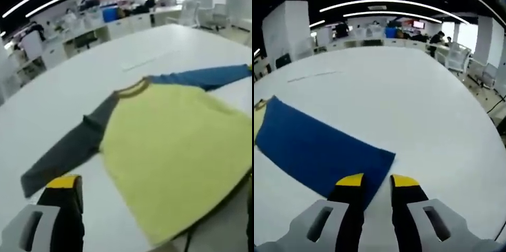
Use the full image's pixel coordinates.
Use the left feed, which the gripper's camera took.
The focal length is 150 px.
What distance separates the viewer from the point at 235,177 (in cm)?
21.5

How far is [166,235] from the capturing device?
0.643 ft

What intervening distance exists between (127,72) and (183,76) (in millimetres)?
236

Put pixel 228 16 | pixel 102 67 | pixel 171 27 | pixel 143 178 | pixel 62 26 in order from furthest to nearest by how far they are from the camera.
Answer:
pixel 62 26, pixel 228 16, pixel 171 27, pixel 102 67, pixel 143 178

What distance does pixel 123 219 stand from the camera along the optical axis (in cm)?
24.1

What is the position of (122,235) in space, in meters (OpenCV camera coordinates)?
(-0.021, 0.205, 0.219)

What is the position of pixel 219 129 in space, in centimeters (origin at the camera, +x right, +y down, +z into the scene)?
(22.0, 1.2, 29.7)

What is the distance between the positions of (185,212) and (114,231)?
139 mm

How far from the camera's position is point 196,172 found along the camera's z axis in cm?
25.5

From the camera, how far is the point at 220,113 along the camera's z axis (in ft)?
1.061

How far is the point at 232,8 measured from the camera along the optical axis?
2531 mm

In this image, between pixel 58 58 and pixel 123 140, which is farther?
pixel 58 58

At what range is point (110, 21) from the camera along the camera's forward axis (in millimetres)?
2000

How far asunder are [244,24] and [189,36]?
436.8cm

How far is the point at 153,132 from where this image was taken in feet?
1.144

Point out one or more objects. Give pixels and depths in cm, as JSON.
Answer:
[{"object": "long-sleeved shirt", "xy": [178, 147], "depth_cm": 30.4}, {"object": "white table", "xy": [40, 112], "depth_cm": 57.7}]

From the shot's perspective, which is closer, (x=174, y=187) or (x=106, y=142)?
(x=174, y=187)

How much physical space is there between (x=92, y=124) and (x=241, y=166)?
0.396 meters
